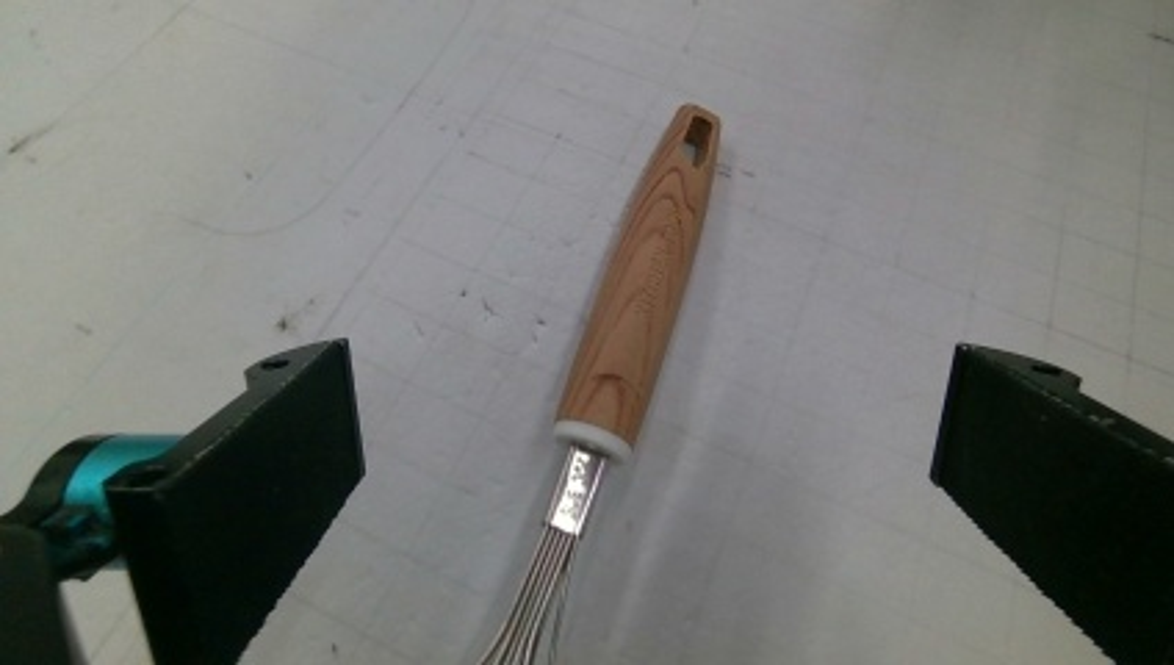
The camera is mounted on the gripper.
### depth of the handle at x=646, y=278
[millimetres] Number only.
162

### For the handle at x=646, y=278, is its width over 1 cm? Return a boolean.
True

